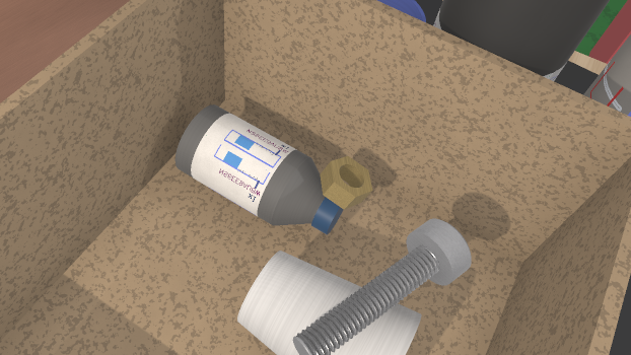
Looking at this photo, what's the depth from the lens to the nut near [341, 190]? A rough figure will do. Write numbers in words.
Forty centimetres
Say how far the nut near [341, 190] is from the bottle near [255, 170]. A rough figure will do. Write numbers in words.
Six centimetres
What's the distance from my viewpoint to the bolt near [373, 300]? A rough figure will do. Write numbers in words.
Thirty-three centimetres
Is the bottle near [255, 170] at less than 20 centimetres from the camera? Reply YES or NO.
NO
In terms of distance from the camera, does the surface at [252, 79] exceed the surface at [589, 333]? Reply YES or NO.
YES
